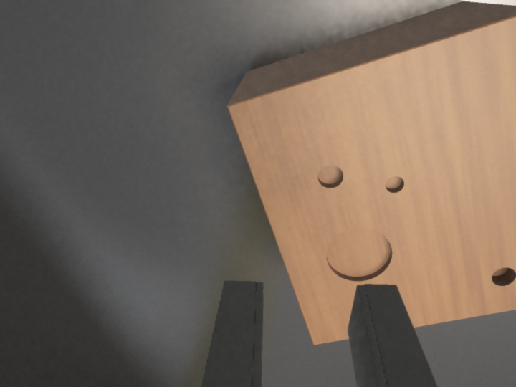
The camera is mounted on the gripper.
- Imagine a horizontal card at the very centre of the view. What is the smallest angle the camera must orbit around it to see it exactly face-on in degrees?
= 27
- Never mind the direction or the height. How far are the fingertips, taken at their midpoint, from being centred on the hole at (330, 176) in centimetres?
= 1.2
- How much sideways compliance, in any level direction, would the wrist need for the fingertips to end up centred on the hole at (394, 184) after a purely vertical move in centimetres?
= 3.9
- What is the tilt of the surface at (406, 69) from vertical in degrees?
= 90
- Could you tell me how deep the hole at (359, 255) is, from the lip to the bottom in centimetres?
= 0.4
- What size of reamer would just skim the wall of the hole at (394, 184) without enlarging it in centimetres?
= 0.8
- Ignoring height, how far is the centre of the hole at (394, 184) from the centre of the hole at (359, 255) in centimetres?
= 3.8
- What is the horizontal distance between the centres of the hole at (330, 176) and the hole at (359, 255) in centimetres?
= 4.2
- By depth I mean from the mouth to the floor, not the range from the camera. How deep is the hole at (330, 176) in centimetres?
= 0.4
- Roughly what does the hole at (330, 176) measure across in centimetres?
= 1.1
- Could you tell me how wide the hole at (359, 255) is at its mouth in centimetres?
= 3.0
